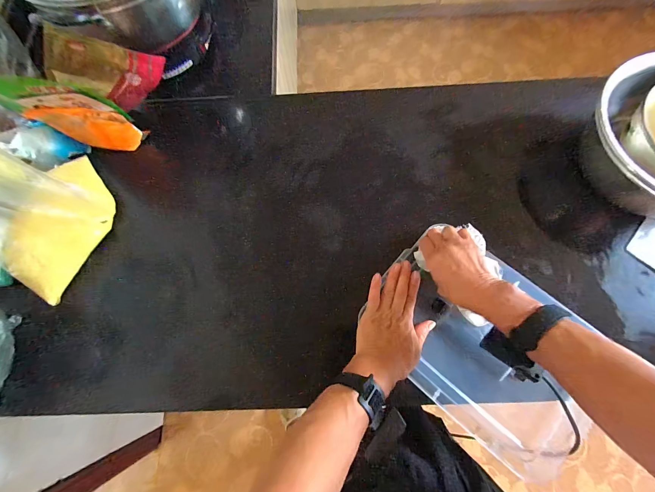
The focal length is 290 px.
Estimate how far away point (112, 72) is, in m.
0.47
